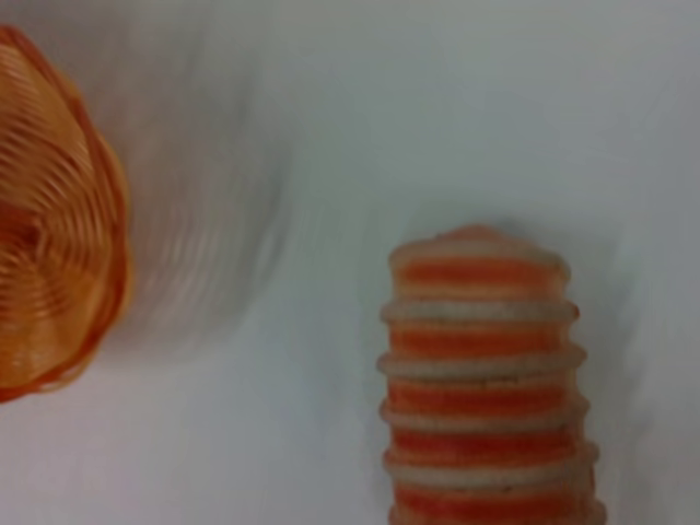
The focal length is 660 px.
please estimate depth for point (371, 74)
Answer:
9.2 in
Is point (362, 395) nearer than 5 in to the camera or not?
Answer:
no
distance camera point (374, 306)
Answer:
9.0 in
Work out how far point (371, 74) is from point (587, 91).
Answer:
2.9 in
